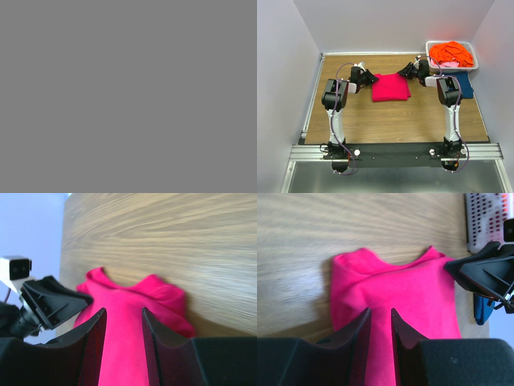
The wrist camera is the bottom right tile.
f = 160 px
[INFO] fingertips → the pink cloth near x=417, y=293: 7.3 centimeters
